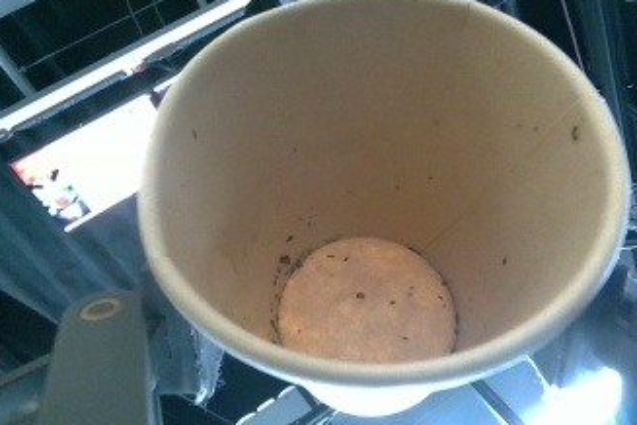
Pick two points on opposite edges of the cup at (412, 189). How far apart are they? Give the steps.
Physical span ≈ 6.1 cm
Endpoints: (143, 182), (628, 195)
Apparent span = √((628 - 143)² + (195 - 182)²) = 485 px
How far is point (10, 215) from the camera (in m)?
2.088
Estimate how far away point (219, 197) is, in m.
0.072
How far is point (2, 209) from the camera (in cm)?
206.6
